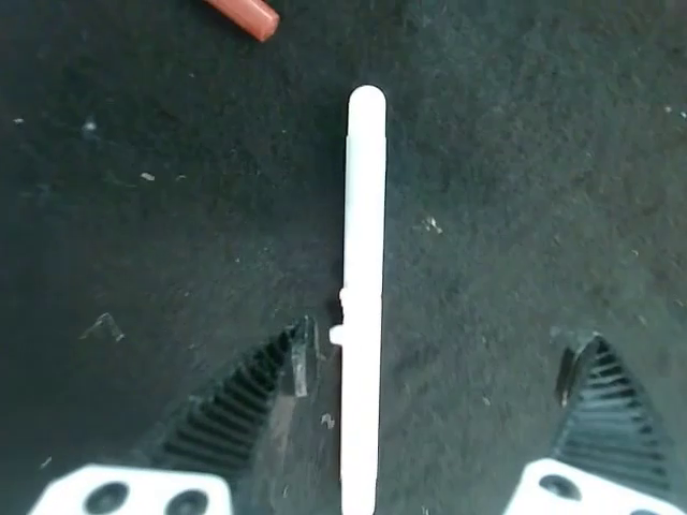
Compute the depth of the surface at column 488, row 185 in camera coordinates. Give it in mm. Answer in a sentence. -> The depth of the surface at column 488, row 185 is 172 mm.
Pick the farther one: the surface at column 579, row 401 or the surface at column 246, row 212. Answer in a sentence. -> Ranking the surface at column 579, row 401 and the surface at column 246, row 212 by depth, the farther comes out as the surface at column 246, row 212.
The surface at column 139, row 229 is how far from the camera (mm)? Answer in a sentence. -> The photo places the surface at column 139, row 229 at a depth of 153 mm.
